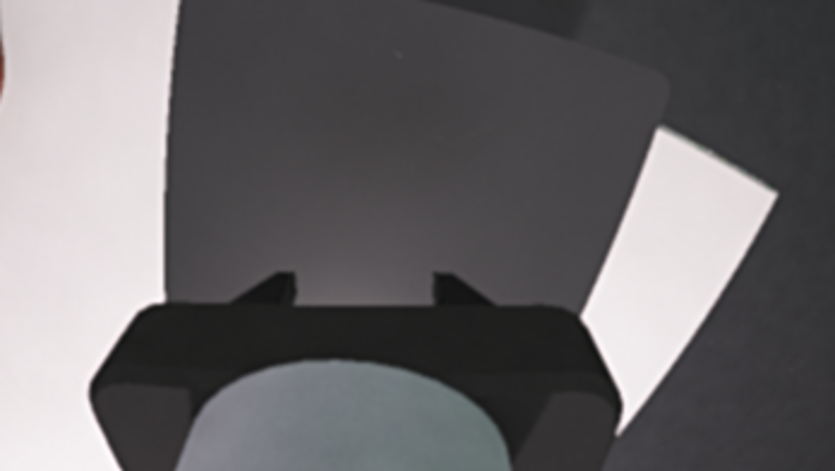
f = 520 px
1. In the approach direction, what's the distance between the fingertips and pixel (368, 251), in centimeters? A rough figure will do. Return JSON.
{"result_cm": 8}
2. Is pixel (411, 294) found on the right side of the jaws from the camera's view? Return JSON.
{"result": true}
3. Along the approach axis only, how far from the fingertips to pixel (411, 294), in centimeters? A rough figure will do. Return JSON.
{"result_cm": 8}
